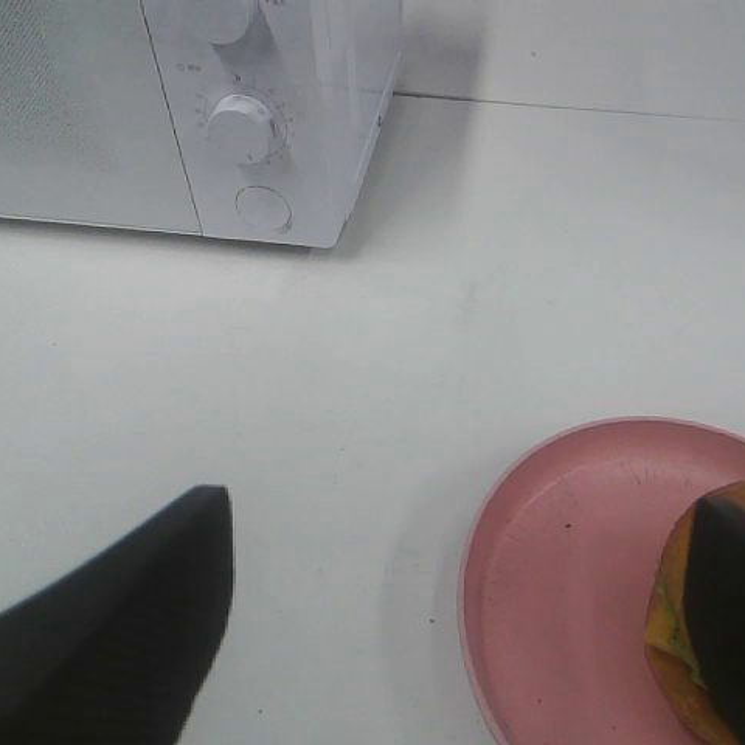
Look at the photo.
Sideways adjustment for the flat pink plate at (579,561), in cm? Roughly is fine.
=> 6 centimetres right
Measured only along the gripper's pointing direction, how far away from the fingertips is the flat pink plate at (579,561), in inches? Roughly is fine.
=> Roughly 9 inches
